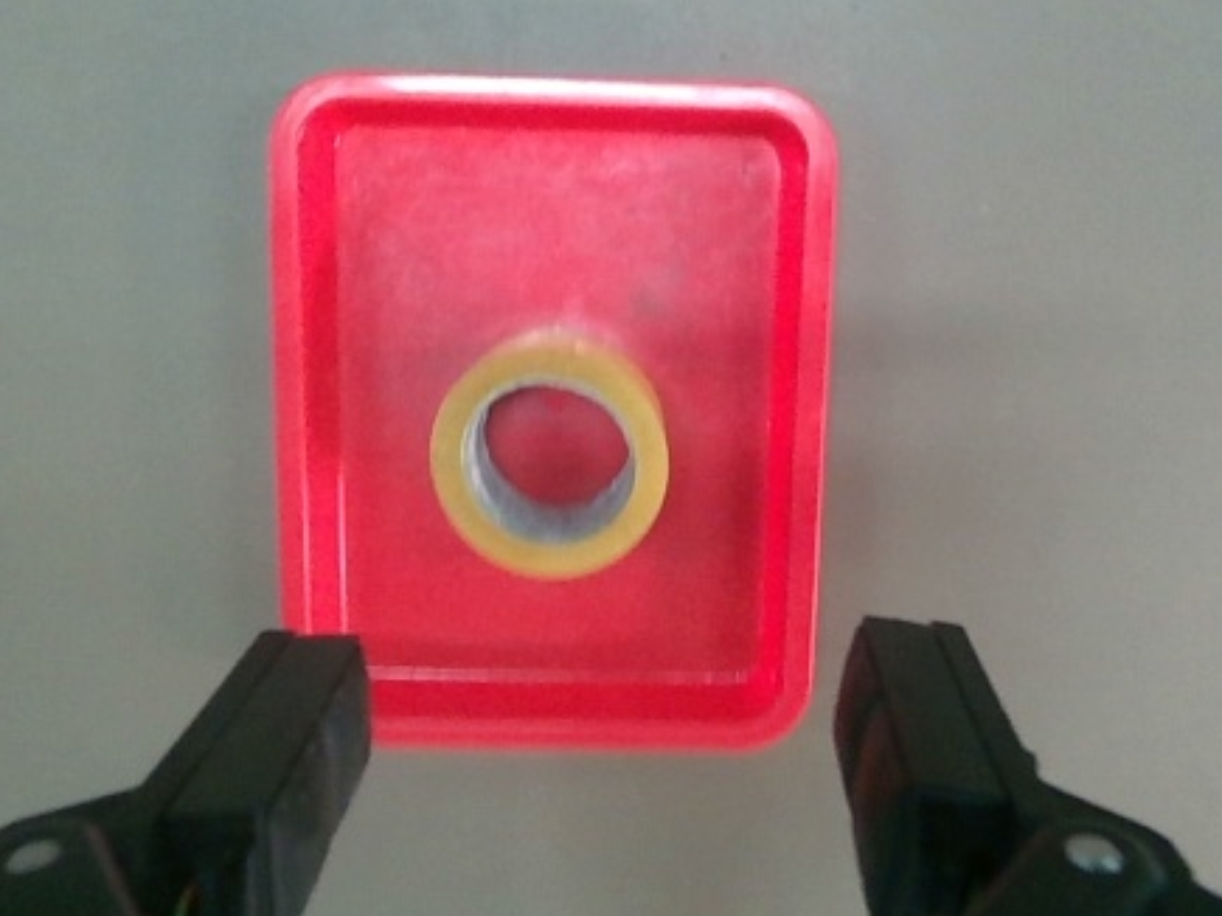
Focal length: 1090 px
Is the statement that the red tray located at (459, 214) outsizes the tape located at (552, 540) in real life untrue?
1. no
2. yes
1
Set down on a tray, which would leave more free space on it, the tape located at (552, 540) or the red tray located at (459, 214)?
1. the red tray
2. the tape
2
